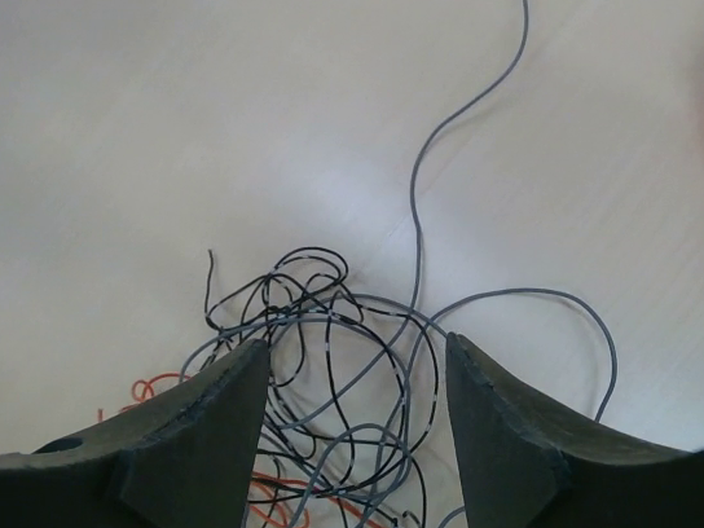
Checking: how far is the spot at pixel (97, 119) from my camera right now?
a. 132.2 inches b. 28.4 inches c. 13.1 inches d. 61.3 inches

c

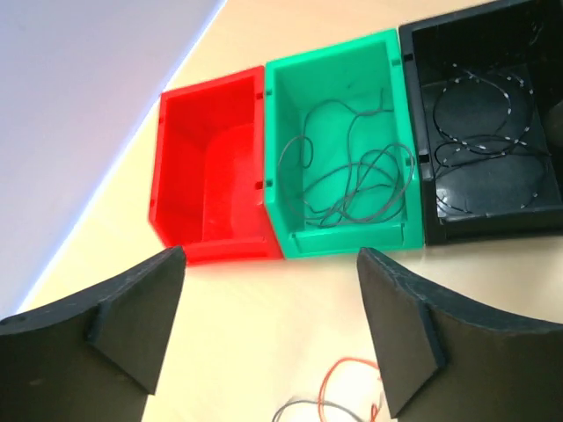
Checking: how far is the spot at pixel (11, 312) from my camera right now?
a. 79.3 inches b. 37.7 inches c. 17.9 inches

c

